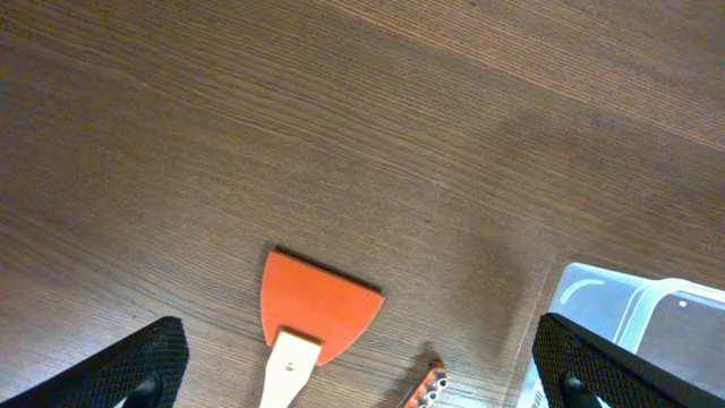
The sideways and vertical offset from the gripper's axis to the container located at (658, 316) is 0.247 meters right and 0.146 meters down.
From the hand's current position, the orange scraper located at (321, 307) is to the left.
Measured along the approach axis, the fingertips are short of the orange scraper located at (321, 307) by 0.155 meters.
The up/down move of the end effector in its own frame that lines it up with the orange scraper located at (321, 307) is 0.129 meters down.
